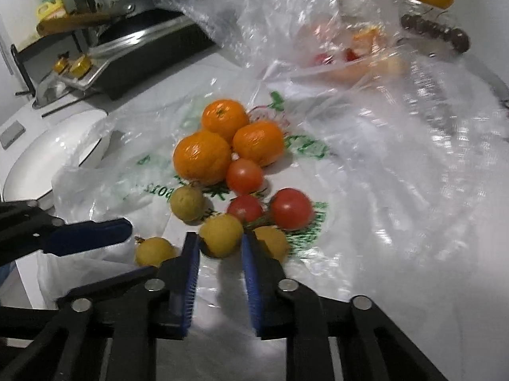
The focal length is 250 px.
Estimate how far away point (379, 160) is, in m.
0.143
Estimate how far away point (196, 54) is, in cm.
46.5
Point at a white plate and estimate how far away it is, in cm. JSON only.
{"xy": [29, 177], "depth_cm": 26.6}
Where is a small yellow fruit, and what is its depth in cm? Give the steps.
Location: (222, 232)
Opposite edges: (213, 216), (232, 252)
Size in the image = √((232 − 213)² + (252 − 216)²) = 41 px
Physical size ≈ 2.1 cm
Depth = focal length × physical size / size in the image = 250 × 2.1 / 41 = 12.8 cm
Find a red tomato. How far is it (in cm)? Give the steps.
Location: (290, 207)
Opposite edges: (287, 187), (295, 229)
Size in the image = √((295 − 287)² + (229 − 187)²) = 43 px
Physical size ≈ 2.7 cm
Depth = focal length × physical size / size in the image = 250 × 2.7 / 43 = 15.7 cm
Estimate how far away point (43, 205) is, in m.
0.198
